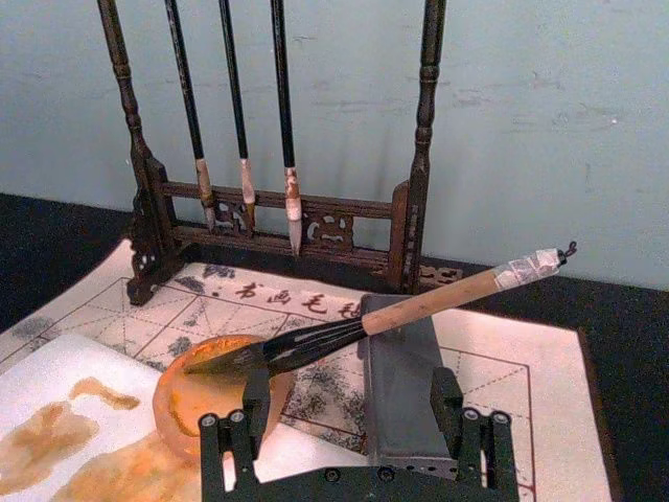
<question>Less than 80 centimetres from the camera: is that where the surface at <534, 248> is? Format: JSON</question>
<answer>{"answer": true}</answer>
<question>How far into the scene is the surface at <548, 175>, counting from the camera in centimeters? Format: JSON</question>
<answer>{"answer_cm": 38.2}</answer>
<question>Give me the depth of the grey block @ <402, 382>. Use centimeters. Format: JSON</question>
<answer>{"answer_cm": 23.0}</answer>
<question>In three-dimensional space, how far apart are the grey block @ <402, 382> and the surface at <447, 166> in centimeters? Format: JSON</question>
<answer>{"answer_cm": 25.2}</answer>
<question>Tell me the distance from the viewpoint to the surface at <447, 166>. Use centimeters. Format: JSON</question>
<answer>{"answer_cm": 41.1}</answer>
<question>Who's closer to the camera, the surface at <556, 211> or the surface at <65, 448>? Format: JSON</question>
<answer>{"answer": "surface at <65, 448>"}</answer>
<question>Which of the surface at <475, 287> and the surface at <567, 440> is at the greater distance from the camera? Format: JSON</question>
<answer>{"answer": "surface at <567, 440>"}</answer>
